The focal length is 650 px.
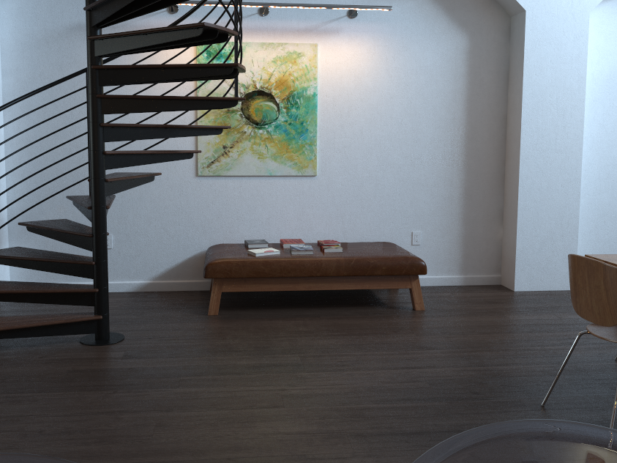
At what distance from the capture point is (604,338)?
3122 millimetres

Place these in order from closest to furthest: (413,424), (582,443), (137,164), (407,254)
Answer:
(582,443) < (413,424) < (137,164) < (407,254)

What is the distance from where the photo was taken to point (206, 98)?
4.38 m

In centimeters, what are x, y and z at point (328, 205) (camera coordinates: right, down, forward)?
(19, -24, 608)

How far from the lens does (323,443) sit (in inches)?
118

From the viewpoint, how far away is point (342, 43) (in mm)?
5893

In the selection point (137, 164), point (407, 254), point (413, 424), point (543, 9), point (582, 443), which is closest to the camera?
point (582, 443)

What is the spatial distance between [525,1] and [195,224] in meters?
3.57

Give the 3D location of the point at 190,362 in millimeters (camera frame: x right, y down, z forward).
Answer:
(-735, 814, 4053)

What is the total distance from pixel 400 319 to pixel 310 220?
1429mm

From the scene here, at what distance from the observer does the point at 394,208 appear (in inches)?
243

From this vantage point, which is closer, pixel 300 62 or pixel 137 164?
pixel 137 164

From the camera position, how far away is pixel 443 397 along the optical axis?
3549 millimetres

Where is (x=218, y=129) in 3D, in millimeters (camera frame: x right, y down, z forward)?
(-671, -761, 4800)

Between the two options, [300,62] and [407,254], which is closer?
[407,254]

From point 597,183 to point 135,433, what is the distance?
513 centimetres

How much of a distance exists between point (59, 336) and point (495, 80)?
441 cm

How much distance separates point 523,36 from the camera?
582cm

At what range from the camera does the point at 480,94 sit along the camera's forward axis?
6125 millimetres

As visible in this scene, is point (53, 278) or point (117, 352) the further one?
point (53, 278)

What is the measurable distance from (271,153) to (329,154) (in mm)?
546

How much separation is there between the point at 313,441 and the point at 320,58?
3839mm

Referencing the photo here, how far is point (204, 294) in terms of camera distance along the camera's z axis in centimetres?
587
